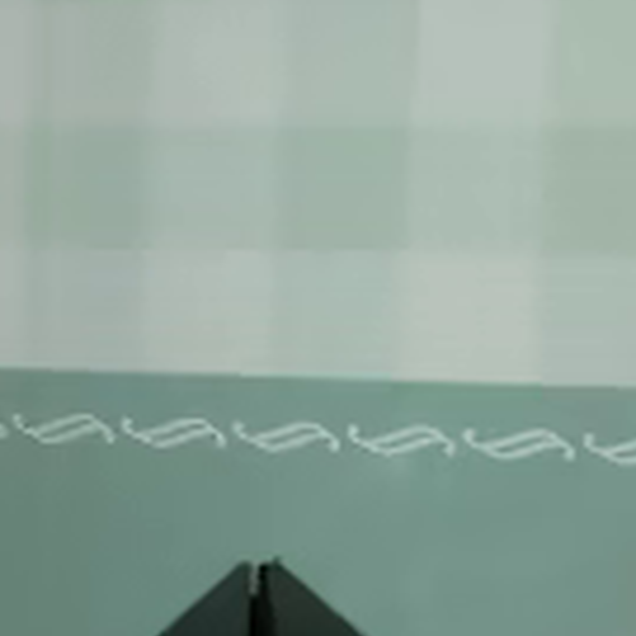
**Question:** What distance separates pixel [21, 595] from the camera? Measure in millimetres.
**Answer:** 354 mm.

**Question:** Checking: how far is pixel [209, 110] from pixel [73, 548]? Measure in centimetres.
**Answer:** 15.1 cm.

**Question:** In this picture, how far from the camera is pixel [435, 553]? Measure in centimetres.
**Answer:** 34.5 cm.

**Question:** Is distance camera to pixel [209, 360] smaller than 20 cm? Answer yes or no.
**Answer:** No.

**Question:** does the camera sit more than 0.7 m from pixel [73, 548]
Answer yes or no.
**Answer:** No.

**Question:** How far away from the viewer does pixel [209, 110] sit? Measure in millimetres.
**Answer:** 351 mm.

